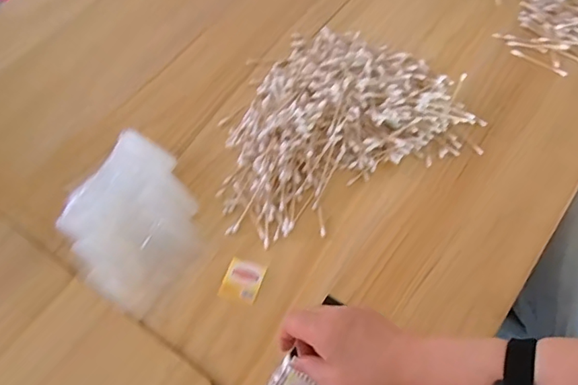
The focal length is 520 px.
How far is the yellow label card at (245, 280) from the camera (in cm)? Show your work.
Edges: (249, 261), (236, 300)
Actual size ~ 4.3 cm
Size in the image = sqrt((249 - 236)**2 + (300 - 261)**2) = 41 px
Distance from the camera = focal length * actual size / size in the image = 520 * 4.3 / 41 = 54.5 cm
